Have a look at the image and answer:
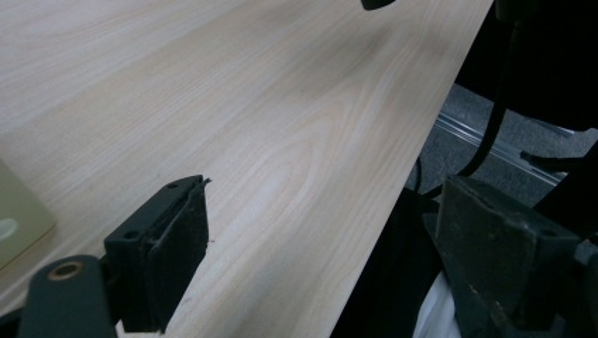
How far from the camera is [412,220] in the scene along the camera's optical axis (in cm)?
26.2

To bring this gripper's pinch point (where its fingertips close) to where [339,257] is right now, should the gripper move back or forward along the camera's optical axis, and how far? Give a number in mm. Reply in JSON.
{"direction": "forward", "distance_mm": 37}

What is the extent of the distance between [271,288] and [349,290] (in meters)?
0.04

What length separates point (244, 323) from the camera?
4.95 inches

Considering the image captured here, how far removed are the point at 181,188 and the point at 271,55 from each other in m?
0.18

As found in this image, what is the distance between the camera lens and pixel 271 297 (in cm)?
13.3

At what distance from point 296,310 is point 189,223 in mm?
75

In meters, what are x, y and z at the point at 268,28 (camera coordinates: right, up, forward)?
(-0.024, 0.119, 0.259)

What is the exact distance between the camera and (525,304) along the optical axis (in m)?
0.06

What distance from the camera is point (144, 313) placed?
65mm

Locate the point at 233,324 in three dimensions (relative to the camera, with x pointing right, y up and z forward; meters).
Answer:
(-0.026, -0.064, 0.125)

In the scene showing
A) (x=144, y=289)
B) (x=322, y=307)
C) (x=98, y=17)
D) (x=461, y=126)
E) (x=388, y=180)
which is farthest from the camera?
(x=461, y=126)

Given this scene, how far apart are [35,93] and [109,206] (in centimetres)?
9.2

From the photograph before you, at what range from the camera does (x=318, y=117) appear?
0.20 m

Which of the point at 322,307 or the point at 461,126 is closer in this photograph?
the point at 322,307

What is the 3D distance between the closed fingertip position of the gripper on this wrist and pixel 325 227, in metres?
0.05

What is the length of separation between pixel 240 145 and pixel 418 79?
0.16 meters

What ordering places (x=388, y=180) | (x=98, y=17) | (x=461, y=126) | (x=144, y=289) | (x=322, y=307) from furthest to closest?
(x=461, y=126), (x=98, y=17), (x=388, y=180), (x=322, y=307), (x=144, y=289)

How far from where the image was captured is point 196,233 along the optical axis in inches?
3.43

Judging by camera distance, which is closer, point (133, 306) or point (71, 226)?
point (133, 306)

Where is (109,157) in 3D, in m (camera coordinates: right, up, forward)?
(-0.099, 0.006, 0.159)

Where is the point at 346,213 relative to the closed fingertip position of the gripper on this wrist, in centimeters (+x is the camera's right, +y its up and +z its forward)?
(1.6, -1.8, 5.3)

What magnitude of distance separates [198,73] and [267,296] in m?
0.15

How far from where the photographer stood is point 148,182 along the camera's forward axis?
0.15m

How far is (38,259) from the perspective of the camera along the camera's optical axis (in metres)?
0.12

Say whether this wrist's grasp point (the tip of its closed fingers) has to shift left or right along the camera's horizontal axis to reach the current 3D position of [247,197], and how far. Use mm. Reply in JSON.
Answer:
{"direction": "left", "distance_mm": 37}

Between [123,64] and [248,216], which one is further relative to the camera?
[123,64]
